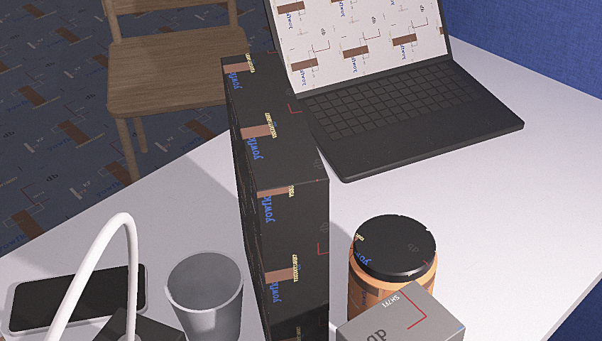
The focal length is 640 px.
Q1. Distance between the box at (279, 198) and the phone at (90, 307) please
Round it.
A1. About 36 centimeters.

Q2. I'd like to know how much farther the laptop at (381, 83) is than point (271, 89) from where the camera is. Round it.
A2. About 48 centimeters.

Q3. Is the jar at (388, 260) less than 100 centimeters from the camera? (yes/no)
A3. Yes.

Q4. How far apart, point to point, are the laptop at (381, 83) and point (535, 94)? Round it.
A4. About 25 centimeters.

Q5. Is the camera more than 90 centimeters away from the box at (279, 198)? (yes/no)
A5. No.

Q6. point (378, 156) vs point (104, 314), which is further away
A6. Point (378, 156).

